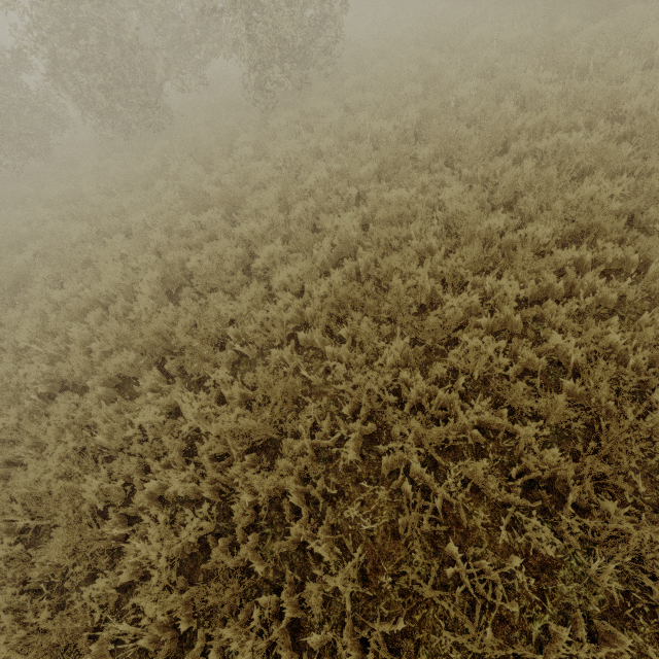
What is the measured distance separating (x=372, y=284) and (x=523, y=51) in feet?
27.9

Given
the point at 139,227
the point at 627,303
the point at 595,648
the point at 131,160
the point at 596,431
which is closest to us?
the point at 595,648

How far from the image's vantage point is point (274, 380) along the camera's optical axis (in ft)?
14.4

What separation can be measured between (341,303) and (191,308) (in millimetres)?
2410

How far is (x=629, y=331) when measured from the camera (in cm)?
371

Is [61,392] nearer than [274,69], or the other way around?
[61,392]

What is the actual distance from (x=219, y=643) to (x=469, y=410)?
3.11 metres

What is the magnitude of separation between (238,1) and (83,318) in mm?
8572

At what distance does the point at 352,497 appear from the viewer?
3.50 metres

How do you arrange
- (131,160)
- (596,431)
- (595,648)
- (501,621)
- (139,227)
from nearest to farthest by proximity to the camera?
(595,648) < (501,621) < (596,431) < (139,227) < (131,160)

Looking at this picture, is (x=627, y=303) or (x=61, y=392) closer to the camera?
(x=627, y=303)

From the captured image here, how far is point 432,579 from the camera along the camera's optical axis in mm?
2900

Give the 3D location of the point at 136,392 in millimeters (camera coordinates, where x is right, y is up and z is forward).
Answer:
(-3003, -985, 5125)

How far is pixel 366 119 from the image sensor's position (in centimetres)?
838

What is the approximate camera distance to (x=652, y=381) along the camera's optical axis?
10.7ft

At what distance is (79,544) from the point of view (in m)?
3.41

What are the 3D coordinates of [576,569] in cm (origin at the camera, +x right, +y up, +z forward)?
(207, -202, 277)

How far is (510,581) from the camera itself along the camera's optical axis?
2.82m

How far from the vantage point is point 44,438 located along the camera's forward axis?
434 centimetres

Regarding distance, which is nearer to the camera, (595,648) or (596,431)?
(595,648)

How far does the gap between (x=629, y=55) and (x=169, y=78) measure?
1260 cm

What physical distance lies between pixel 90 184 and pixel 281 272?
818 cm

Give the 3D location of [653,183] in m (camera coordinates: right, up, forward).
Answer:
(4.66, 2.10, 4.74)
